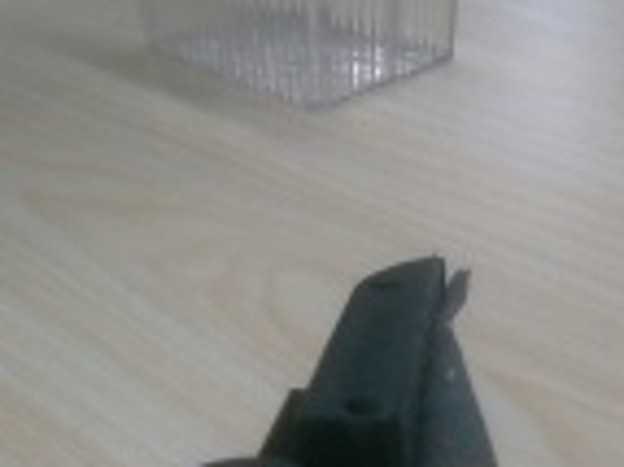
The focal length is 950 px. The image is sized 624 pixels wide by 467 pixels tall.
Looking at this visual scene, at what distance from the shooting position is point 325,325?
0.236 m

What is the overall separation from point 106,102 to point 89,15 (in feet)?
0.313

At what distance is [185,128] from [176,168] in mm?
29

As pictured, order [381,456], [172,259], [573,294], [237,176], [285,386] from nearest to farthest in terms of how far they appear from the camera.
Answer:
[381,456] → [285,386] → [573,294] → [172,259] → [237,176]

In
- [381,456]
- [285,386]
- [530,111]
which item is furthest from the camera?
[530,111]

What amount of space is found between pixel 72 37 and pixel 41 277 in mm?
181

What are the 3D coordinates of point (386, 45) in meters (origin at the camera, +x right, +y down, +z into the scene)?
(0.028, -0.069, 0.354)

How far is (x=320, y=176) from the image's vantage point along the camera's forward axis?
11.86 inches

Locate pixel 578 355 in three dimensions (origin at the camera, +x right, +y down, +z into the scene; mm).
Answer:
(63, 29, 218)

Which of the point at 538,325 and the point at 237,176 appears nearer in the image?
the point at 538,325

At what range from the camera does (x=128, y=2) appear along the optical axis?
0.451m

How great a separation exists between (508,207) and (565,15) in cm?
18.5

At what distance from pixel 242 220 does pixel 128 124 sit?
7.9cm

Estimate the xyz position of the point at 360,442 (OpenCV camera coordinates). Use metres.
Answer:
(0.004, 0.016, 0.073)

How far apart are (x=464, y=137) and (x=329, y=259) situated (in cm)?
8.7

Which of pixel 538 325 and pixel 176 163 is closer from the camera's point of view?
pixel 538 325

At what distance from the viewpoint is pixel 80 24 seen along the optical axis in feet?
1.410

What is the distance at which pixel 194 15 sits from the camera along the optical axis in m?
0.369

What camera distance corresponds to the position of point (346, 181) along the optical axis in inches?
11.75

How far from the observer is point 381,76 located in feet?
1.174

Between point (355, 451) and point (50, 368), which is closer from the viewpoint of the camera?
point (355, 451)

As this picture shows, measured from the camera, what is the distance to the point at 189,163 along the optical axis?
313mm

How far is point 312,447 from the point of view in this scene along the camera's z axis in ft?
0.241
